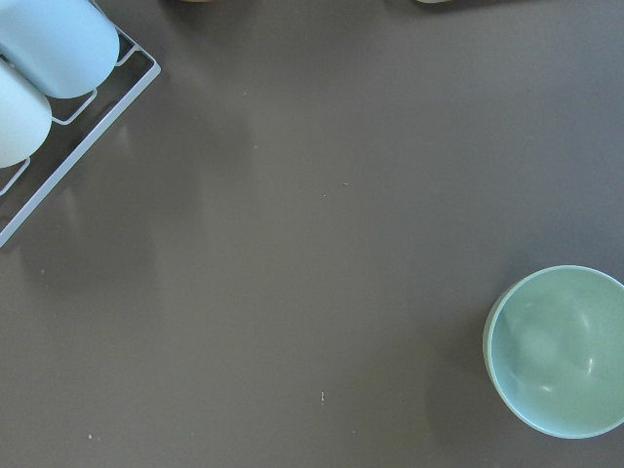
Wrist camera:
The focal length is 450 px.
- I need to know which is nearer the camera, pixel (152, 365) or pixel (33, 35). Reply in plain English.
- Pixel (33, 35) sits closer.
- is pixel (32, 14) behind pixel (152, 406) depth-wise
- no
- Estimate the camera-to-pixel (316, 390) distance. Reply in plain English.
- About 16 inches from the camera.
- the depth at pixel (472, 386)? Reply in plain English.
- 16 inches.
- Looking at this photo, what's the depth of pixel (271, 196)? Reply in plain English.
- Around 16 inches.
